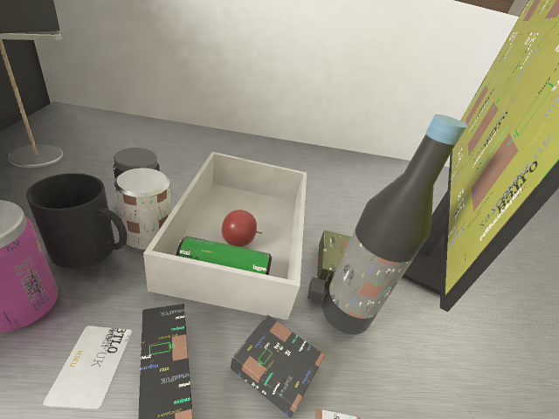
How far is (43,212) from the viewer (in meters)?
0.362

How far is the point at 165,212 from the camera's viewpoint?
45.4 centimetres

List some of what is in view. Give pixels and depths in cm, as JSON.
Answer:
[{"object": "can", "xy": [142, 204], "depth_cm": 41.7}, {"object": "mug", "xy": [77, 225], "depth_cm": 38.4}, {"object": "card", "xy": [89, 368], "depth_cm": 32.6}, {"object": "bottle", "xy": [389, 233], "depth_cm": 31.6}]

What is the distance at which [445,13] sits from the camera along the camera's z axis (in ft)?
2.411

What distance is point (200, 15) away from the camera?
719mm

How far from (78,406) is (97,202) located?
230 mm

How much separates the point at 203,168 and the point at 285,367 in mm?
366

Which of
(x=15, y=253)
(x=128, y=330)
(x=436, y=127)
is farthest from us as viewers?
(x=128, y=330)

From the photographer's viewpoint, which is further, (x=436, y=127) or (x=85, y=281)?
(x=85, y=281)

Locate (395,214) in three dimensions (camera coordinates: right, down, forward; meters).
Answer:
(0.121, 0.005, 0.312)

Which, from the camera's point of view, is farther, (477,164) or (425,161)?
(477,164)

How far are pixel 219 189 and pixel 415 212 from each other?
427 millimetres

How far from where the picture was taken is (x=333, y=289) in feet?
1.356

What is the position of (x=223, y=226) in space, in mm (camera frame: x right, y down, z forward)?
(-92, 28, 486)

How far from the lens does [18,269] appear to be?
0.306 m

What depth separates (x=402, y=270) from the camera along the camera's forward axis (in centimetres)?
34.8

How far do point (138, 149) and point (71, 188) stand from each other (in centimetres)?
13.0

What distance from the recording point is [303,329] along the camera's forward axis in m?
0.415
